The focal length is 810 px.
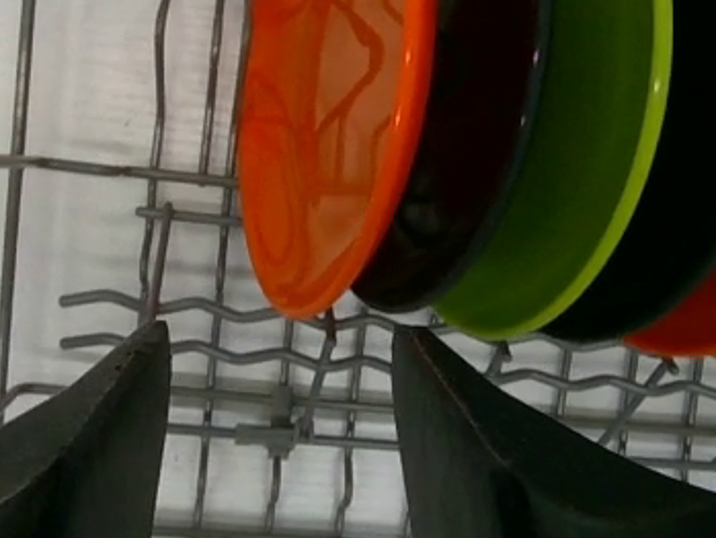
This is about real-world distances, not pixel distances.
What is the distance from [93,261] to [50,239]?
0.018 m

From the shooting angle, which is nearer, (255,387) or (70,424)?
(70,424)

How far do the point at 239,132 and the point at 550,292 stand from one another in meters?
0.129

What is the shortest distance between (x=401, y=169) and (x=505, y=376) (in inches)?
5.68

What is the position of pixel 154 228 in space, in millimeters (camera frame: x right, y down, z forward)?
(-79, -16, 306)

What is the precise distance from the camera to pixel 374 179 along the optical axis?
190 mm

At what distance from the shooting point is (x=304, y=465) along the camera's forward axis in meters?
0.328

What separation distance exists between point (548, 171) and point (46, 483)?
0.540 ft

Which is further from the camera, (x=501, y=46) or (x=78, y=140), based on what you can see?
(x=78, y=140)

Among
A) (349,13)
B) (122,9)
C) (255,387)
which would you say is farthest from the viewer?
(255,387)

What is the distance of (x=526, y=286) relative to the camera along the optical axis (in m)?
0.221

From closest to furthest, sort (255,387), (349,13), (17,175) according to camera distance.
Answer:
(349,13) < (17,175) < (255,387)

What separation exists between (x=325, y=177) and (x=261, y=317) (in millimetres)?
108

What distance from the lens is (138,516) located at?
0.119 metres

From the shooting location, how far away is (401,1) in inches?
7.13

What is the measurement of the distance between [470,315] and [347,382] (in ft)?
0.314

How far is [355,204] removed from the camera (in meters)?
0.201

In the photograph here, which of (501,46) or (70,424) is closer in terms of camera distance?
(70,424)

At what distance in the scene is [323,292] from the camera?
0.213 meters

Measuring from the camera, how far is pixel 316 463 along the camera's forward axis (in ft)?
1.079

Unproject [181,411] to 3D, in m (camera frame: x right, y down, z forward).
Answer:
(-0.070, 0.056, 0.317)

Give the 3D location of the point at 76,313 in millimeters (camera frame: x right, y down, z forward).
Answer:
(-109, 17, 306)

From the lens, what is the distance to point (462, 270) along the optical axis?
0.204 meters
